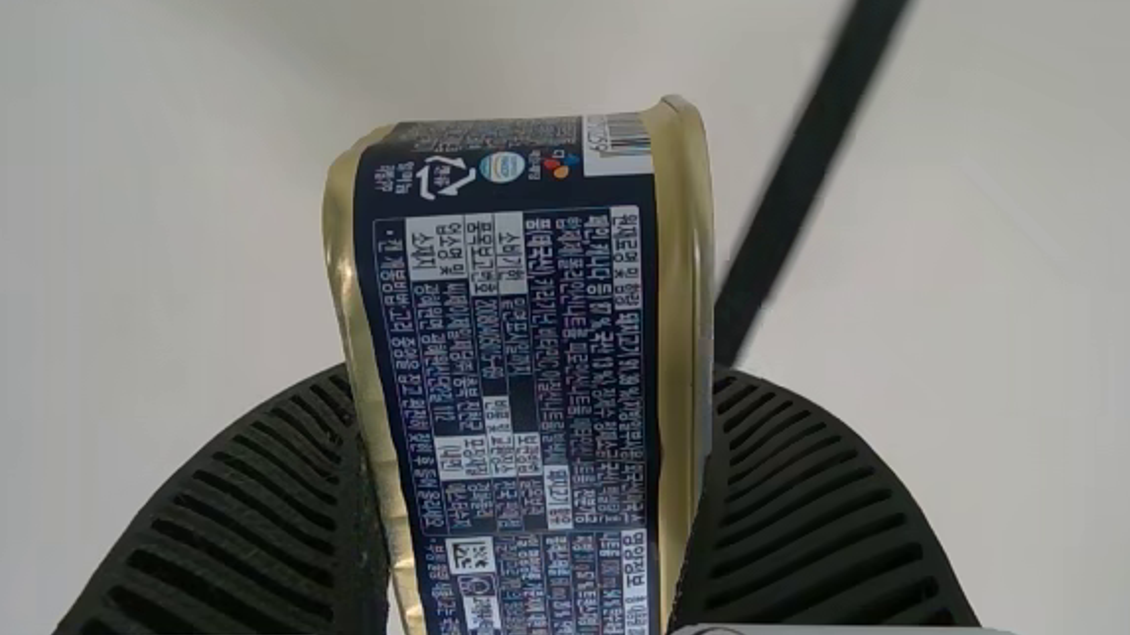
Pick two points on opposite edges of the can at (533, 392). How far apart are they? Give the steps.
Physical size ≈ 4.5 cm
Opposite edges: (357, 408), (710, 376)
Apparent size = √((710 − 357)² + (408 − 376)²) = 354 px
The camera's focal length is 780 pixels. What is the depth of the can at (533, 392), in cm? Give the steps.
Depth = focal length × physical size ÷ apparent size = 780 × 4.5 ÷ 354 = 9.9 cm
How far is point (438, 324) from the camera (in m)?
0.094
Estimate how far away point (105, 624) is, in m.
0.073
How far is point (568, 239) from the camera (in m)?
0.091
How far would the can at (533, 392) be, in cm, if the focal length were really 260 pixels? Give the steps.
Depth = focal length × physical size ÷ apparent size = 260 × 4.5 ÷ 354 = 3.3 cm
